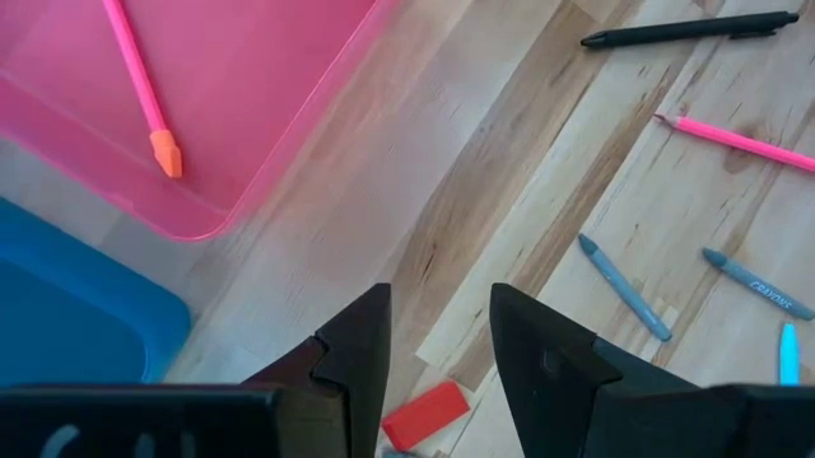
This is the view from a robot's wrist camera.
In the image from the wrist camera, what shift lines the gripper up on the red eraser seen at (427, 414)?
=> 0.1 cm left and 12.7 cm down should do it.
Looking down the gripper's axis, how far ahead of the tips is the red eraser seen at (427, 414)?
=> Approx. 9.4 cm.
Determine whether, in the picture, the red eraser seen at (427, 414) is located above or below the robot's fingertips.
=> In the picture, the red eraser seen at (427, 414) is below the robot's fingertips.
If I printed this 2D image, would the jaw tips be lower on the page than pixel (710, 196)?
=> Yes.
